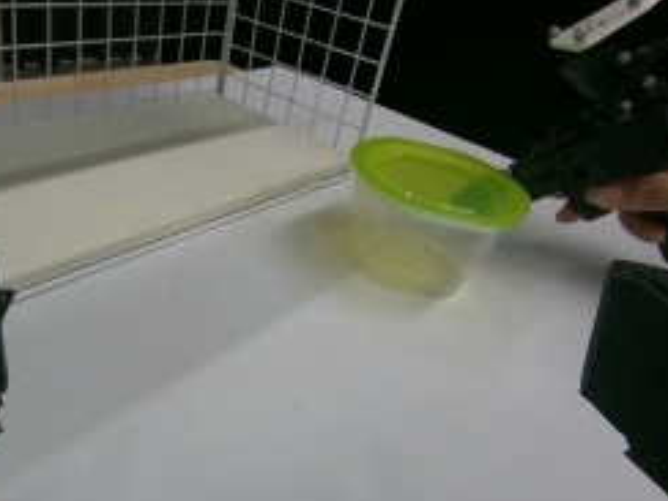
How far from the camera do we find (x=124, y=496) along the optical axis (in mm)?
196

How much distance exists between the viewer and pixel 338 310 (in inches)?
12.89

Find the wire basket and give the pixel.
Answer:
(1, 53)

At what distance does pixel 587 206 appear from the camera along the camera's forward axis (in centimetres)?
40.3

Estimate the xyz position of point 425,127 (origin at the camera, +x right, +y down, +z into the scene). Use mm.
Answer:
(92, -129, 646)

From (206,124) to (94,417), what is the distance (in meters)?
0.299

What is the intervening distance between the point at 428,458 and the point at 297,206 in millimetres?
216

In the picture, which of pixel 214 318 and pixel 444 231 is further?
pixel 444 231

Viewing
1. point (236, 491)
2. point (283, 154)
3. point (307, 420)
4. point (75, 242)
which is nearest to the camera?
point (236, 491)

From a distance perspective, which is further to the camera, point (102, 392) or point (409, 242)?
point (409, 242)

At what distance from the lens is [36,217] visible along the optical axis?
0.977ft

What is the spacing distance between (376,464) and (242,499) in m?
0.059

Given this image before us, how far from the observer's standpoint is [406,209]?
0.340 m

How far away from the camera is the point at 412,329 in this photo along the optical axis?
1.086 feet

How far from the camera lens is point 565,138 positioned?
401 mm

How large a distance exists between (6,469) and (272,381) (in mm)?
115

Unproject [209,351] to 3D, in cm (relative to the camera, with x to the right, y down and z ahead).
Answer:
(-5.8, 4.7, 27.2)

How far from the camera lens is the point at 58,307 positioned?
267mm
